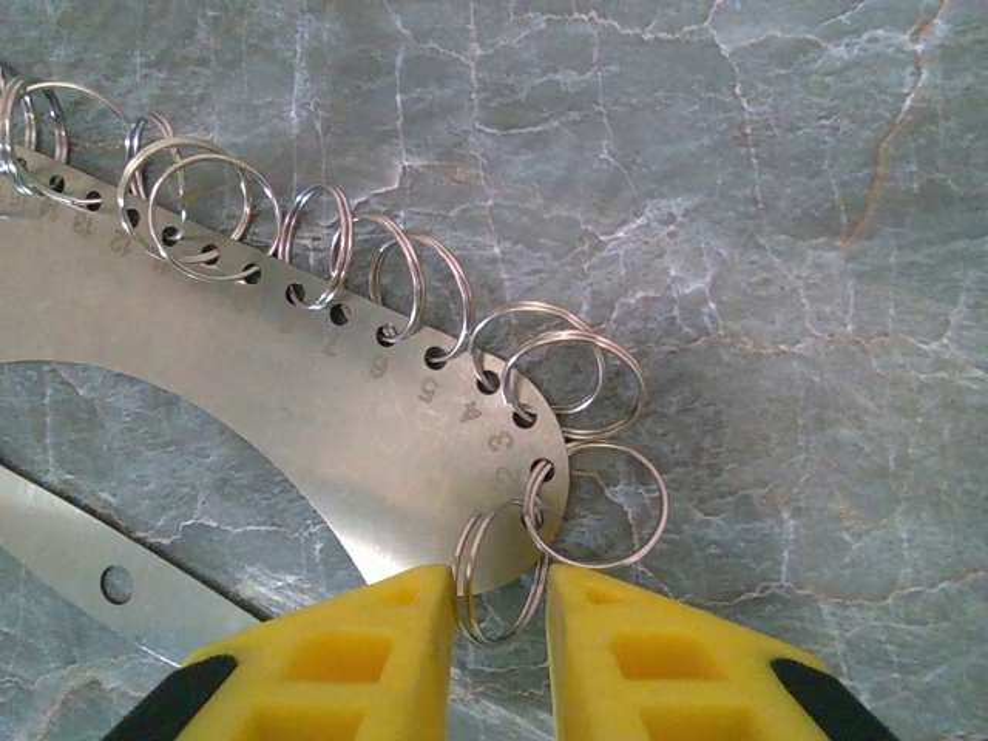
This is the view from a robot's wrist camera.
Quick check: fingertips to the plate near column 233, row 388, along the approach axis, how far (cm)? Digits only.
3.5

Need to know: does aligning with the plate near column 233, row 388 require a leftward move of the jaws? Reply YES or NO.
YES

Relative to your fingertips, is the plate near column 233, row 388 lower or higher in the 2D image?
higher

